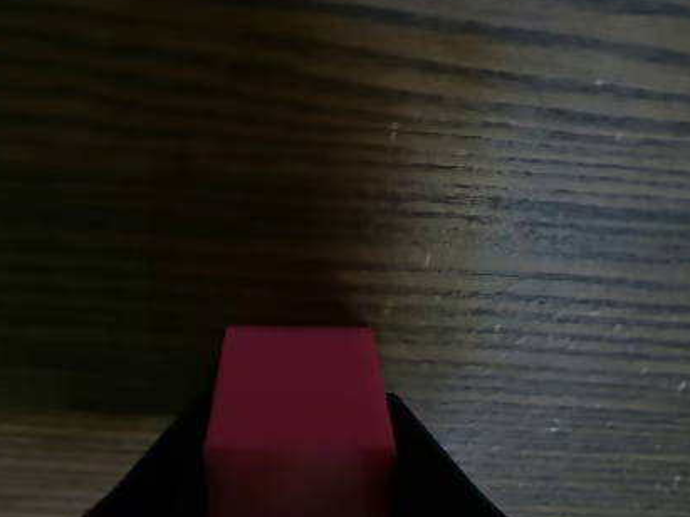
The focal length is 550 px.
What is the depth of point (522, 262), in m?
0.09
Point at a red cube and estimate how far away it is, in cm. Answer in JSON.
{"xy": [297, 450], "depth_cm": 7.2}
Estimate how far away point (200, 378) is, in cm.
10.1
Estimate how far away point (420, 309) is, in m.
0.10
